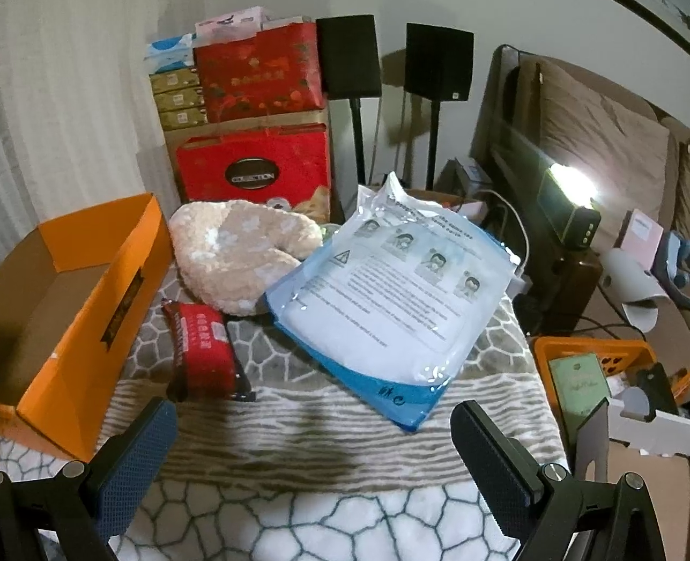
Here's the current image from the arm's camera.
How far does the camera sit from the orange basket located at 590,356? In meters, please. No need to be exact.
0.33m.
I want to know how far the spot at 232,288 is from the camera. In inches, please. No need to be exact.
10in.
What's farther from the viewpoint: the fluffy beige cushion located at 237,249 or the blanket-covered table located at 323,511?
The fluffy beige cushion.
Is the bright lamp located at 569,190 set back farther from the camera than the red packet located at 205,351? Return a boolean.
True
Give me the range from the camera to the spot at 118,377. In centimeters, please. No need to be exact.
24cm.
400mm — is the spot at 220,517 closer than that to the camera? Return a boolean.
True
